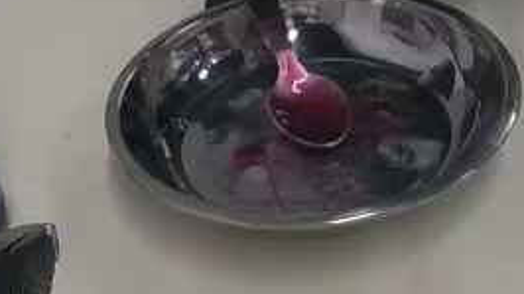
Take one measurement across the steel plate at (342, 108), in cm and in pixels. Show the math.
Actual size ≈ 13.2 cm
Opposite edges: (105, 119), (518, 101)
Apparent size = √((518 - 105)² + (119 - 101)²) = 413 px
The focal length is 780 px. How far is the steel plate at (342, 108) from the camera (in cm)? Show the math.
Distance = focal length · actual size / apparent size = 780 · 13.2 / 413 = 24.9 cm
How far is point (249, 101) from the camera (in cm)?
28.5
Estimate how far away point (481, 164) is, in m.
0.22
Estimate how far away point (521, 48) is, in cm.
29.7
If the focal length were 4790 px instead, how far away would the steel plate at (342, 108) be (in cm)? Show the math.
Distance = focal length · actual size / apparent size = 4790 · 13.2 / 413 = 153.1 cm
